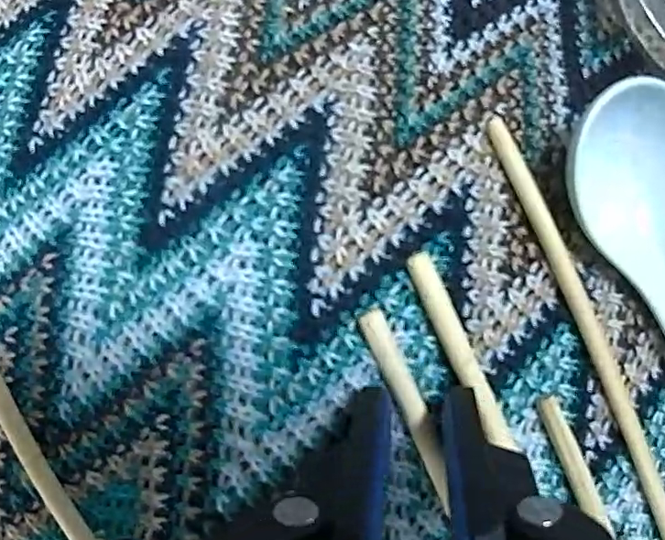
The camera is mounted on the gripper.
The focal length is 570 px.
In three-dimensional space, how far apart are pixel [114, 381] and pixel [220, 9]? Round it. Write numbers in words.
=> Nine centimetres.
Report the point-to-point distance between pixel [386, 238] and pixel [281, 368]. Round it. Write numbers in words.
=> Four centimetres.
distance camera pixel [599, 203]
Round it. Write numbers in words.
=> Thirteen centimetres.
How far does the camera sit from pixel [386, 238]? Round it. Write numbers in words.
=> Thirteen centimetres.
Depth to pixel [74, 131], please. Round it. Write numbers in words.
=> Twelve centimetres.
